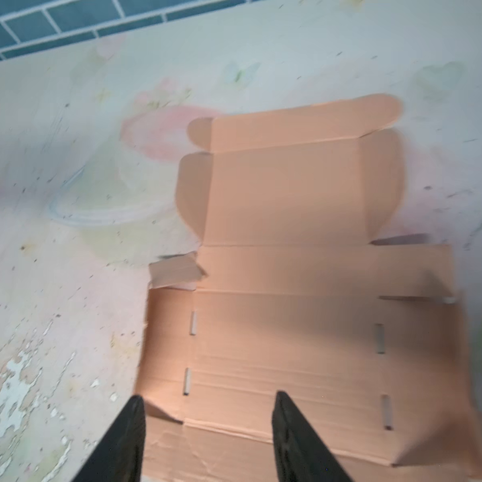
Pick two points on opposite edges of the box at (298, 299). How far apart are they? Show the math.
Actual span ≈ 24.8 cm
Endpoints: (146, 314), (453, 284)
Span in pixels = √((453 − 146)² + (314 − 284)²) = 308 px
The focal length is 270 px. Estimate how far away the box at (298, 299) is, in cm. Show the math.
Distance = focal length × actual span / span in pixels = 270 × 24.8 / 308 = 21.7 cm
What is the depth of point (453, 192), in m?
0.219
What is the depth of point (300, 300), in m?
0.226
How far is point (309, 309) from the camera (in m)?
0.221
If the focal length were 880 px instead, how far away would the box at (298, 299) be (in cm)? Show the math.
Distance = focal length × actual span / span in pixels = 880 × 24.8 / 308 = 70.9 cm
